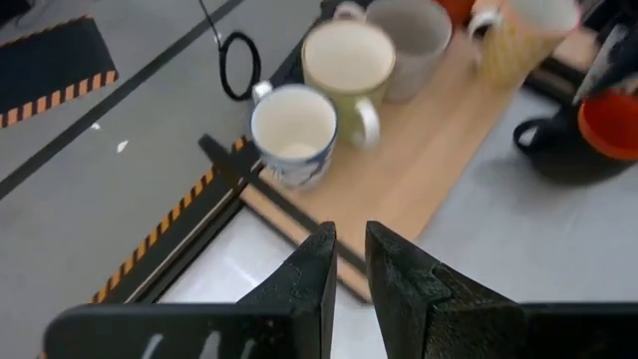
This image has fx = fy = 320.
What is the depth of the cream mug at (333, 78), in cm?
31.6
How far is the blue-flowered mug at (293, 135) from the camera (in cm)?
29.7
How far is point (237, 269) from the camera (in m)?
0.40
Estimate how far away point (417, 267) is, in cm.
7.2
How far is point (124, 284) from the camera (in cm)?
38.2
